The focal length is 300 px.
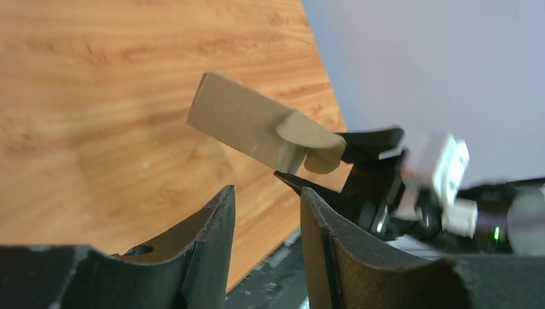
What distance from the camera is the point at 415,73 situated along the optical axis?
29.44 inches

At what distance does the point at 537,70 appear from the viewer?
615mm

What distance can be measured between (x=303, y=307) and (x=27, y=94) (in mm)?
512

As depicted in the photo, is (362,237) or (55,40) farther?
(55,40)

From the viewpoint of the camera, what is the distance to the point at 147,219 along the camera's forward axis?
1.215ft

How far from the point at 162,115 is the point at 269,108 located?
223mm

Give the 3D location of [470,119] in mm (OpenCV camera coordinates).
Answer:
(470, -83, 709)

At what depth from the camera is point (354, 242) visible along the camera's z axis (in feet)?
0.264

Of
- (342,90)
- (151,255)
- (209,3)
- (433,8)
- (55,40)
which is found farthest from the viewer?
(342,90)

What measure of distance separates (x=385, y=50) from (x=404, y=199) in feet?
2.036

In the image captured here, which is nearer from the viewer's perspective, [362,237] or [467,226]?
[362,237]

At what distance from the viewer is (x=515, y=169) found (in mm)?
685

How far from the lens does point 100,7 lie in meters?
0.383

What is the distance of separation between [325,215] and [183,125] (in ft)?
1.224

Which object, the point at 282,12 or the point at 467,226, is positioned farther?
the point at 282,12

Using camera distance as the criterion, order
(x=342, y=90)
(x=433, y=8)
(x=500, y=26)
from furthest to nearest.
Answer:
(x=342, y=90)
(x=433, y=8)
(x=500, y=26)

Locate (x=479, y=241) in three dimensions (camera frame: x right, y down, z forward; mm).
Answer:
(163, 68, 234)

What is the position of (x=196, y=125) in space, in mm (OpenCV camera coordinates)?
(-69, -27, 270)

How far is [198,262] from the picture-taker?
2.70 inches

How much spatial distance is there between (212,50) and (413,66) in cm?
51.0

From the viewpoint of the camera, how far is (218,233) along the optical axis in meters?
0.094

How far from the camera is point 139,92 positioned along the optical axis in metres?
0.399

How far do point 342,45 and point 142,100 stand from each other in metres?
0.611
